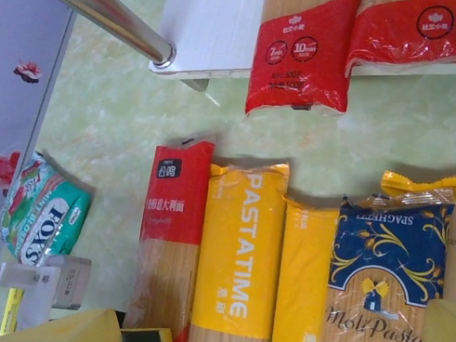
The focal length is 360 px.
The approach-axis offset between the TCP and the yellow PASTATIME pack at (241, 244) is 0.21 m.
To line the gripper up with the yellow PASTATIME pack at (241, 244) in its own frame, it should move 0.02 m to the left and 0.12 m down.
